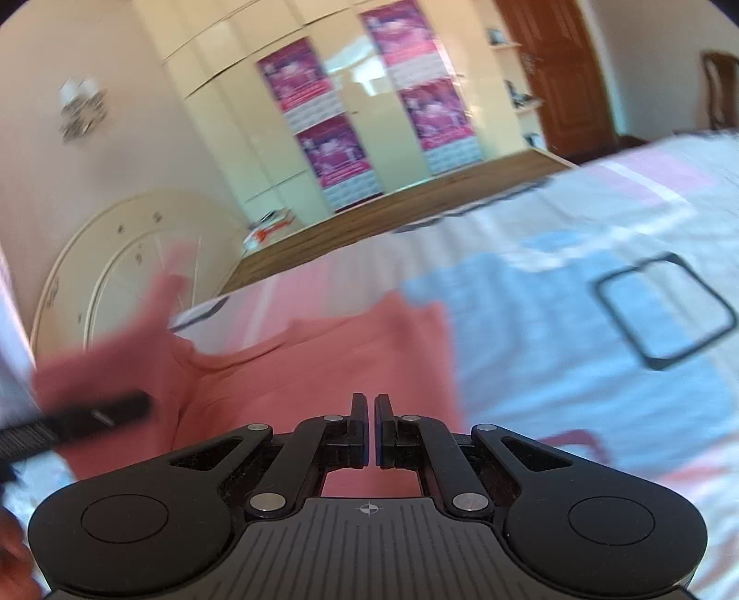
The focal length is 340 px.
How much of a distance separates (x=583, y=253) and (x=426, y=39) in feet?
7.808

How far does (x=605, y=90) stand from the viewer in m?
2.115

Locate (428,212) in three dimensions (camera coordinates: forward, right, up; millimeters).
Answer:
(1550, 274, 512)

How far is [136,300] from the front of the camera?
1.286 metres

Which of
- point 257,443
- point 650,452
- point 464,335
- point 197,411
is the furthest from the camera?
point 197,411

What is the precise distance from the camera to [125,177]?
1.387 meters

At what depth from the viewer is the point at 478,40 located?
5.671 feet

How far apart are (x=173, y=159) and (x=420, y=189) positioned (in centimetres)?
160.3

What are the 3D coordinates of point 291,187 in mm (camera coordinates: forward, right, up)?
(2430, -603, 1017)

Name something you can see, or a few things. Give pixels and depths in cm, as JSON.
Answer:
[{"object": "bed", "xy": [578, 369], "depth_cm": 21.2}, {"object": "wardrobe", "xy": [222, 129], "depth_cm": 212.0}]

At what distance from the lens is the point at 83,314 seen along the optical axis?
996 mm

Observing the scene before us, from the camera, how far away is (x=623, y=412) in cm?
17.1

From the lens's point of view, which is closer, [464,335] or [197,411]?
[464,335]

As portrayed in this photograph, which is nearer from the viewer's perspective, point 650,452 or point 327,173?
point 650,452

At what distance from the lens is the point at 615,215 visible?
1.025ft

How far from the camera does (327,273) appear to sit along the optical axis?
0.498 m

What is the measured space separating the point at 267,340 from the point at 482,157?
2.433 metres

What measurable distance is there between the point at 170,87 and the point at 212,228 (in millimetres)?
1253
